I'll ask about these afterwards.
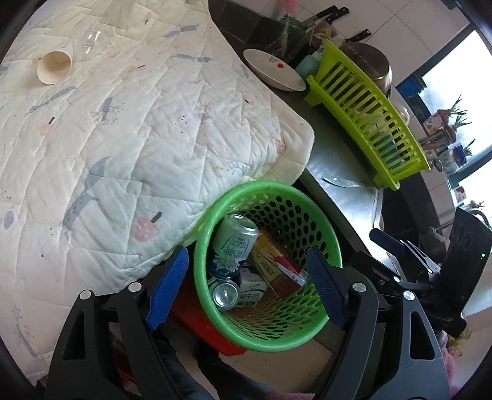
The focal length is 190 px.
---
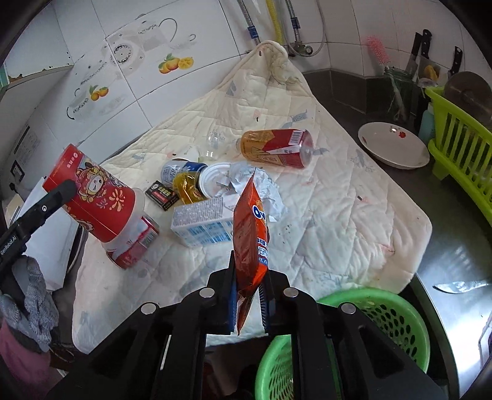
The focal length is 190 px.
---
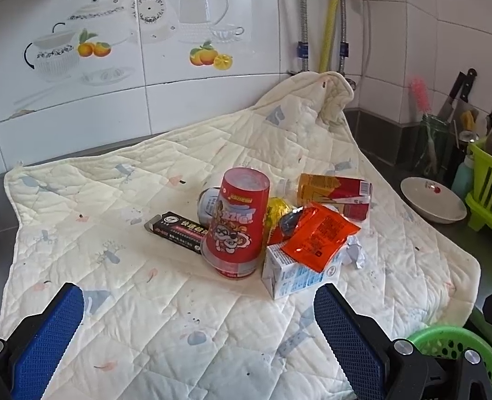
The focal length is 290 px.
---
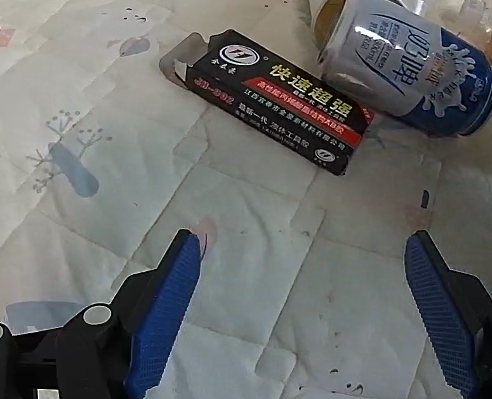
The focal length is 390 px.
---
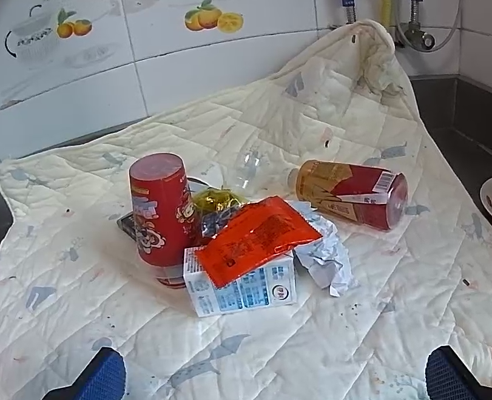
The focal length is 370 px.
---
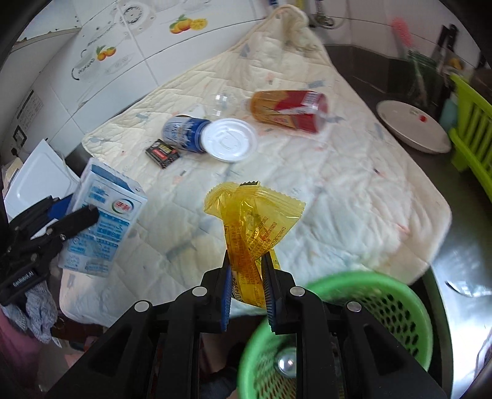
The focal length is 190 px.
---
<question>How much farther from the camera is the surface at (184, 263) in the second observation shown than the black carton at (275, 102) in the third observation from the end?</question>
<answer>8.1 centimetres.</answer>
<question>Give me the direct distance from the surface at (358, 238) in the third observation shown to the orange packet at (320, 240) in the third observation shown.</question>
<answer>15.9 centimetres.</answer>
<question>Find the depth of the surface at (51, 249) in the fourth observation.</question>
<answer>18.1 centimetres.</answer>
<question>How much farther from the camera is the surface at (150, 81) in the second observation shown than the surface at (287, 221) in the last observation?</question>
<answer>30.3 centimetres.</answer>
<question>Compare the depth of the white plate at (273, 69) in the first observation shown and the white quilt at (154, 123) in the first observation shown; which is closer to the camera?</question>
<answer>The white quilt.</answer>
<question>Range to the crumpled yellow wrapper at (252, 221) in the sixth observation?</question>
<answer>9.2 centimetres.</answer>
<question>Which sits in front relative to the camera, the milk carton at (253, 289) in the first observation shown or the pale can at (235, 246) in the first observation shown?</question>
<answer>The pale can.</answer>
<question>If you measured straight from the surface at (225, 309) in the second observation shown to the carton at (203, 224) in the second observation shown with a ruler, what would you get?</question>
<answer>19.7 centimetres.</answer>
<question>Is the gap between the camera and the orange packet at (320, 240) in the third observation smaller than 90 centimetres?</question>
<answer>Yes.</answer>
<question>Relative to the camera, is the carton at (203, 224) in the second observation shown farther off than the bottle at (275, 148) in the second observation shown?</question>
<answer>No.</answer>
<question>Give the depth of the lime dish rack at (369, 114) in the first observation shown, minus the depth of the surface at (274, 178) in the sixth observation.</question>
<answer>9.2 centimetres.</answer>
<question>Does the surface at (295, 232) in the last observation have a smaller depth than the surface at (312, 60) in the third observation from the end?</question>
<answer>Yes.</answer>
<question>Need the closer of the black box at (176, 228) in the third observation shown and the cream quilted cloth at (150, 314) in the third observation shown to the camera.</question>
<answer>The cream quilted cloth.</answer>
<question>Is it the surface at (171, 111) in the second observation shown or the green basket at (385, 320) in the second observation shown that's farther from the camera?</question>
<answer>The surface at (171, 111) in the second observation shown.</answer>
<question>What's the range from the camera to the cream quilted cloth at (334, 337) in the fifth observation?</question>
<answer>32.9 centimetres.</answer>
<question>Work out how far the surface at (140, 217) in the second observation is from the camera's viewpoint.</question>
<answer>18.9 centimetres.</answer>
